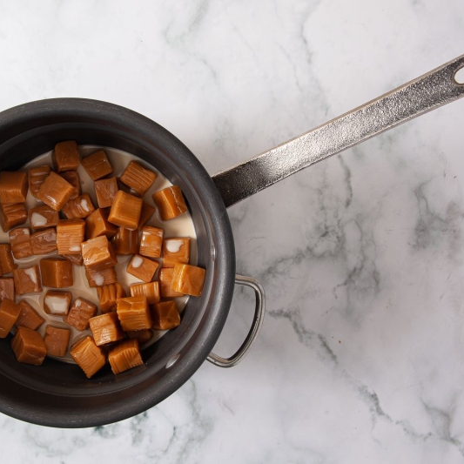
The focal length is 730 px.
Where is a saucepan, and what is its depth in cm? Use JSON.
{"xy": [205, 196], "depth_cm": 42.7}
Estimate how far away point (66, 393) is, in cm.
47.7
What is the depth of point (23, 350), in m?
0.482
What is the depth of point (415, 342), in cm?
54.2
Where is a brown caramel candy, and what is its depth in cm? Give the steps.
Location: (88, 356)
Edges: (80, 339), (96, 372)
Span in the image = sqrt((96 - 80)^2 + (372 - 339)^2) = 37 px
Physical span: about 2.4 cm
Distance = focal length * physical span / span in the image = 730 * 2.4 / 37 = 47.4 cm
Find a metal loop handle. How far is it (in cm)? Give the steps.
Location: (253, 328)
Edges: (229, 366), (259, 284)
Span in the image = sqrt((259 - 229)^2 + (366 - 284)^2) = 87 px
Physical span: about 5.7 cm
Distance = focal length * physical span / span in the image = 730 * 5.7 / 87 = 47.8 cm
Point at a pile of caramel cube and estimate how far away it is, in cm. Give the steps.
Location: (90, 249)
Edges: (55, 146), (119, 373)
Span in the image = sqrt((119 - 55)^2 + (373 - 146)^2) = 236 px
Physical span: about 15.9 cm
Distance = focal length * physical span / span in the image = 730 * 15.9 / 236 = 49.2 cm
